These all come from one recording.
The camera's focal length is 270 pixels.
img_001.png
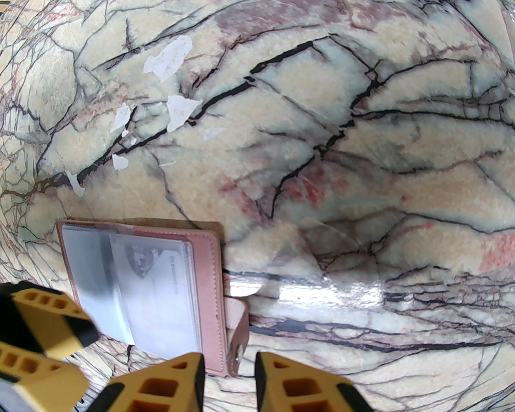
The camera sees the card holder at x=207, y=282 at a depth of 145 mm.
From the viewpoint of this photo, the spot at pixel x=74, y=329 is 131 mm away.
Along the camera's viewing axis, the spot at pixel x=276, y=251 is 136 mm out.
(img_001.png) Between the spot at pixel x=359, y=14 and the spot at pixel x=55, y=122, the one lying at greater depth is the spot at pixel x=55, y=122.
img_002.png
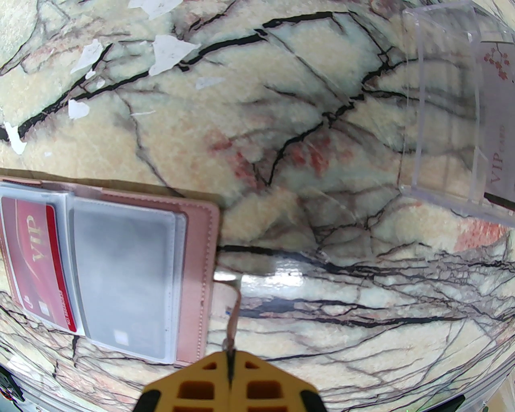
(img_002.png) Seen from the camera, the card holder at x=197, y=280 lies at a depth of 126 mm.
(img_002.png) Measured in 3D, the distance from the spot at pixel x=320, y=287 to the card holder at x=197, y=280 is 63 mm.
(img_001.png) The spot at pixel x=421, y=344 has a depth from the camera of 110 mm.
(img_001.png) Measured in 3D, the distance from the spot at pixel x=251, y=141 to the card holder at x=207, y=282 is 79 mm.
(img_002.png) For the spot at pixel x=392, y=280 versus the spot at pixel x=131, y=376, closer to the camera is the spot at pixel x=392, y=280.
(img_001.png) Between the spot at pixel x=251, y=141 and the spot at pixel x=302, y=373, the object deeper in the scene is the spot at pixel x=251, y=141.
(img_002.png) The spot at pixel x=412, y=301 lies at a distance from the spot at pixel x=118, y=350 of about 184 mm.
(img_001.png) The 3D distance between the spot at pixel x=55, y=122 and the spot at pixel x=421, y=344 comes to 321 mm.
